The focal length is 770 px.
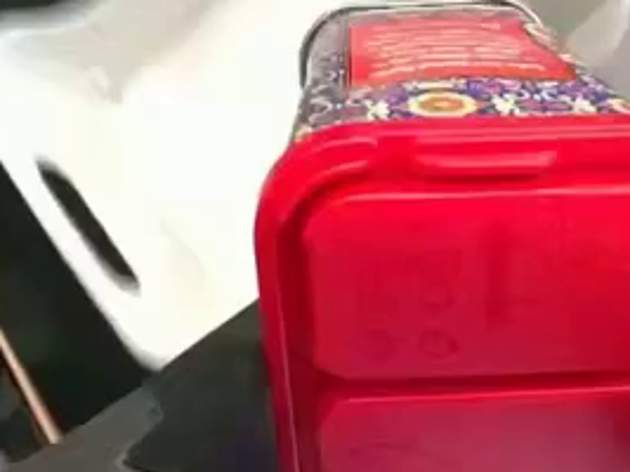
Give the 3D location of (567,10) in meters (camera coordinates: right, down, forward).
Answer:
(0.093, -0.083, 0.270)

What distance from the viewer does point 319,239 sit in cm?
7.3

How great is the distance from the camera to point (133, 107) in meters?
0.336

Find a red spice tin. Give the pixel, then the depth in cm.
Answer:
(484, 331), 7.6 cm

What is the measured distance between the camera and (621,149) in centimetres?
6.9

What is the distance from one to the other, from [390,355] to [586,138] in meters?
0.029

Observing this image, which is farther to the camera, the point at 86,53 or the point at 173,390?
the point at 86,53

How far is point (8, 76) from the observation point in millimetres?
274

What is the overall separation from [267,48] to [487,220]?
10.50 inches

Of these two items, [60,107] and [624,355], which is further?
[60,107]

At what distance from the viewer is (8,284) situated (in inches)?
13.90

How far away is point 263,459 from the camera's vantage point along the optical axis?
0.089 m

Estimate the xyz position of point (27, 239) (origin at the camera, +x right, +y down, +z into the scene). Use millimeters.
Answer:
(-125, 1, 352)

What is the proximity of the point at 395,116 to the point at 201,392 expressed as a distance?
0.110 ft

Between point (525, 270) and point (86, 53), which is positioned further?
point (86, 53)

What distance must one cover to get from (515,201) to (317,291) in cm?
2.1

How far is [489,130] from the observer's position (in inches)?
2.83

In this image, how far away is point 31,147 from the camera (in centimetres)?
27.4

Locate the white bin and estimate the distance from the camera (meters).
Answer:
(222, 24), 0.327 meters
